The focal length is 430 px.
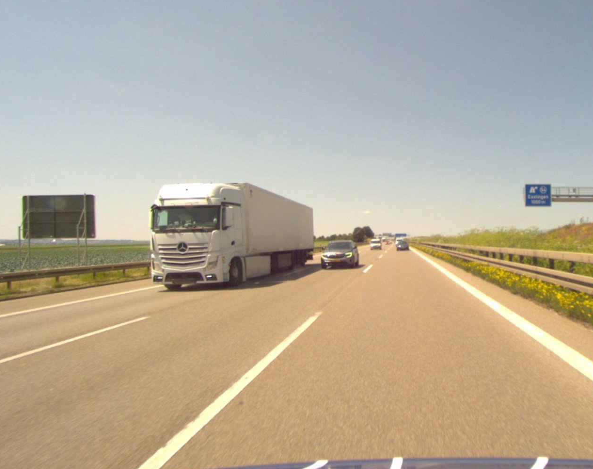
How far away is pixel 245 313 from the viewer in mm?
10753

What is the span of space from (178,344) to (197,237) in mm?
8240

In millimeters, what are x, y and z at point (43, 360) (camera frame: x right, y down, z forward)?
(-3639, 1904, 7516)

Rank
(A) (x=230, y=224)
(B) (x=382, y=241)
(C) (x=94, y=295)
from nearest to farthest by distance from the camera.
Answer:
1. (A) (x=230, y=224)
2. (C) (x=94, y=295)
3. (B) (x=382, y=241)

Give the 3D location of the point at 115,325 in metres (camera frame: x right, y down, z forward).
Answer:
(-3.70, 1.97, 10.40)

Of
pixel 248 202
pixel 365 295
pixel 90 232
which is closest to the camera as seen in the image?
pixel 365 295

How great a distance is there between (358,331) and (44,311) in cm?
957

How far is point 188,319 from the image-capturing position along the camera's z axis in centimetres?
1056

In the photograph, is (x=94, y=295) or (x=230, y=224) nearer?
(x=230, y=224)

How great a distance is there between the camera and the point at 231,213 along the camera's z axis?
52.8ft

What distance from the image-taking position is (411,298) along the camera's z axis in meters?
11.6

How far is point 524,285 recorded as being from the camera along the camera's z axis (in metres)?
10.8

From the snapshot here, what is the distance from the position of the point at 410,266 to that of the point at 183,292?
1354 centimetres

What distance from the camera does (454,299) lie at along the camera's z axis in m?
10.8

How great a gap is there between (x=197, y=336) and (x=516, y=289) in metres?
7.75

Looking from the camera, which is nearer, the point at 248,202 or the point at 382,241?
the point at 248,202

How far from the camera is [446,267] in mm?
22633

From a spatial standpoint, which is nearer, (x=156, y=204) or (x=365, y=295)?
(x=365, y=295)

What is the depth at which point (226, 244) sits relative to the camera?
16109mm

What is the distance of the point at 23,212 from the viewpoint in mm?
23398

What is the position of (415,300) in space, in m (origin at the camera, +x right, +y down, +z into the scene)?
(3.27, 1.79, 11.17)

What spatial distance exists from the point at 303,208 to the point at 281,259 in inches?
237

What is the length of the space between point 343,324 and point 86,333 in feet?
16.8
